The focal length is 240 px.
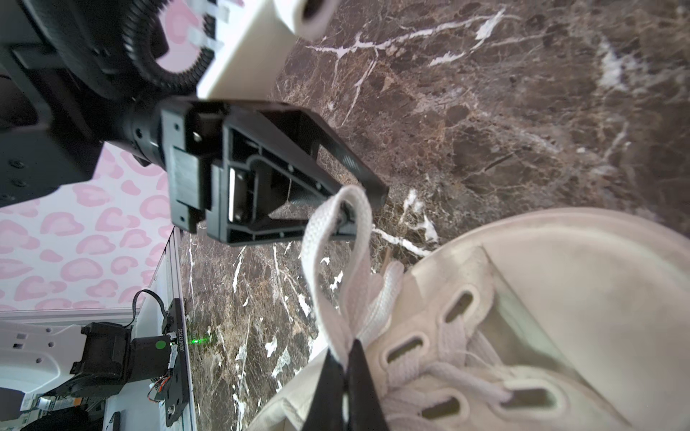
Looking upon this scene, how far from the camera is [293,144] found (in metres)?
0.12

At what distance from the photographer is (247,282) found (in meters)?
0.33

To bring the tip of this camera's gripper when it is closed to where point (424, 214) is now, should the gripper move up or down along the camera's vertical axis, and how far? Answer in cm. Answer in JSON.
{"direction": "up", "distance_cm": 5.2}

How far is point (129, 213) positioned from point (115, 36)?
1.975 ft

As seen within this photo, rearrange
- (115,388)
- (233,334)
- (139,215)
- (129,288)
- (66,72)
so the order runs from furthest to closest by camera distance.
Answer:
(129,288)
(139,215)
(115,388)
(233,334)
(66,72)

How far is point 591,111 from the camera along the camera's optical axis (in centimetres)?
13.0

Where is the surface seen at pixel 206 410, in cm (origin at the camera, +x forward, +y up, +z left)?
(33.6, -25.4, 19.2)

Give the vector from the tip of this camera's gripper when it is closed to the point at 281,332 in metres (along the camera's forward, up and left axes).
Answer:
(0.169, -0.068, 0.067)

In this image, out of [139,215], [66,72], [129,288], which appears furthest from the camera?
[129,288]

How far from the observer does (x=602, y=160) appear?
0.405 ft

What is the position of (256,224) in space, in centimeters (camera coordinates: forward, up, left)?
(13.3, -0.4, 4.8)

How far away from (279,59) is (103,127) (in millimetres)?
125

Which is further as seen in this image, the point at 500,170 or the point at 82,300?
the point at 82,300

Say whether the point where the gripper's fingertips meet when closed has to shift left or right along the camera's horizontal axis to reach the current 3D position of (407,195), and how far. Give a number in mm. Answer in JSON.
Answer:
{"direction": "right", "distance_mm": 52}

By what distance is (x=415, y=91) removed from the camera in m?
0.21

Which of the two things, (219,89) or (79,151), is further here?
(79,151)

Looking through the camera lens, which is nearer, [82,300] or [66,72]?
[66,72]

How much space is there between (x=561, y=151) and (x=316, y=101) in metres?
0.26

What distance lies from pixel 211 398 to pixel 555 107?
1.537 ft

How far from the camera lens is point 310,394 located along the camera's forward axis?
0.394 feet

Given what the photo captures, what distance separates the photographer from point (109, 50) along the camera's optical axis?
128 millimetres

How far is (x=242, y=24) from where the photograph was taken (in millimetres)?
112

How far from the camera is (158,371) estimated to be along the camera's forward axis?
0.40 meters

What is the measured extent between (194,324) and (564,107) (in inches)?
21.26

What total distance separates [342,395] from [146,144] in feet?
0.57

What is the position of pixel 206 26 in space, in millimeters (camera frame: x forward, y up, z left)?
(131, 97, 75)

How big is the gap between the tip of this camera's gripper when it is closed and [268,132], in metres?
0.10
